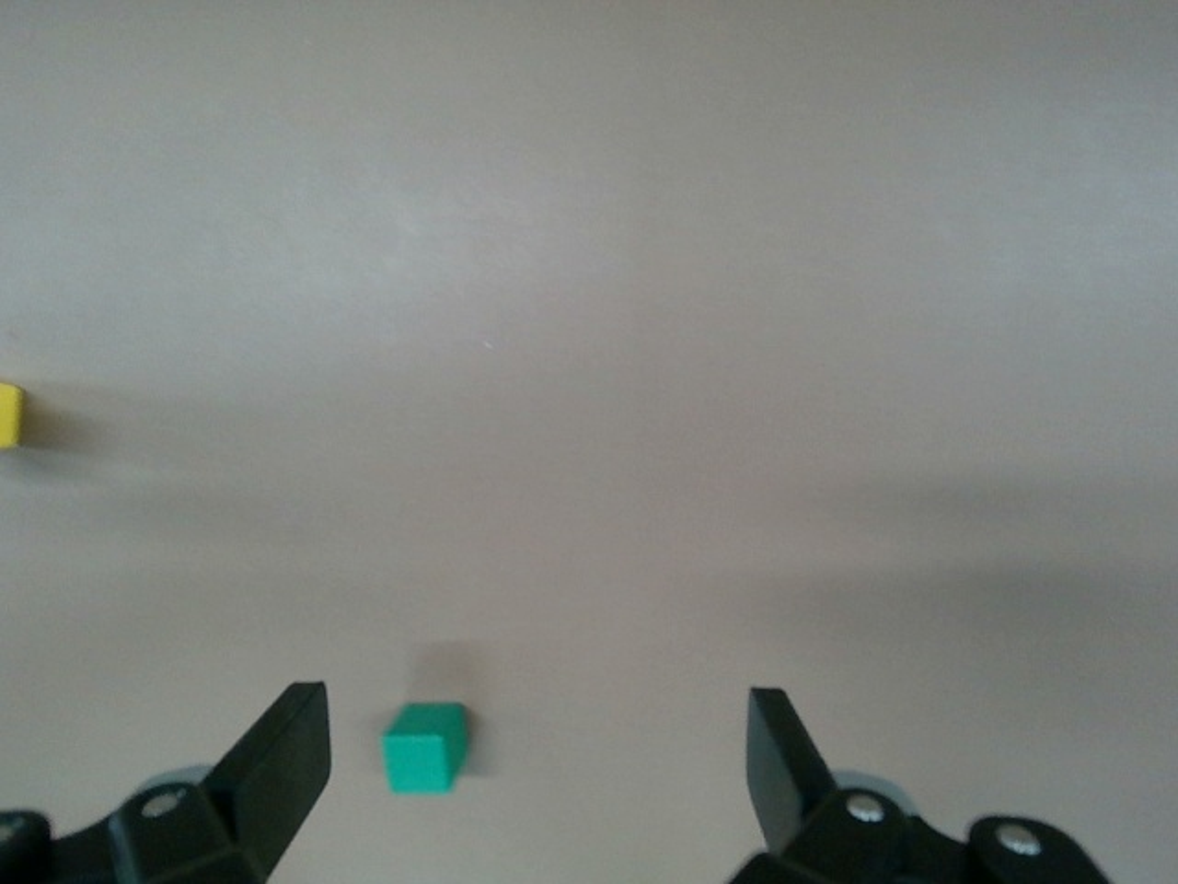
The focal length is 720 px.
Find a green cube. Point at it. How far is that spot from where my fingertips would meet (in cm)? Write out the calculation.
Where the fingertips would meet: pixel (546, 704), depth ≈ 16.4 cm
Green cube: pixel (427, 735), depth ≈ 53.9 cm
Ahead = object depth − fingertip depth = 53.9 − 16.4 = 37.5 cm
Right of the fingertips ≈ -11.5 cm
Down from the fingertips ≈ 16.1 cm
Distance = √(ahead² + right² + down²) = √(37.5² + (-11.5)² + 16.1²) = 42.4 cm
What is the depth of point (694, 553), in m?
0.538
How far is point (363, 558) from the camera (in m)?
0.566
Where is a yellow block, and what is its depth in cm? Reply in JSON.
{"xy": [10, 395], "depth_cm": 56.4}
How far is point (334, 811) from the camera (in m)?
0.610
